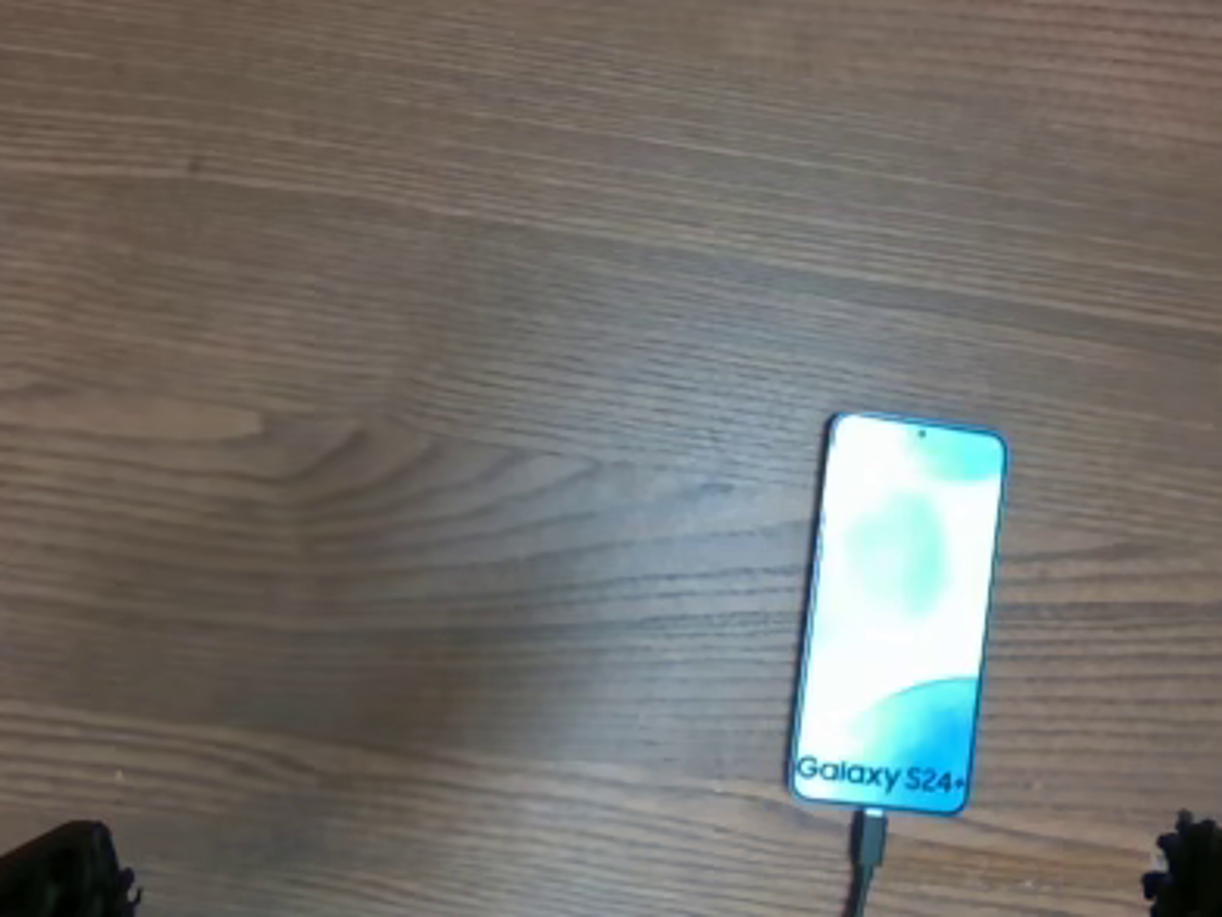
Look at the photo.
Q: If you measured the phone with a tape, what would you get along its longest side?
A: about 0.156 m
Q: For the phone, is its width over 0.03 m?
A: yes
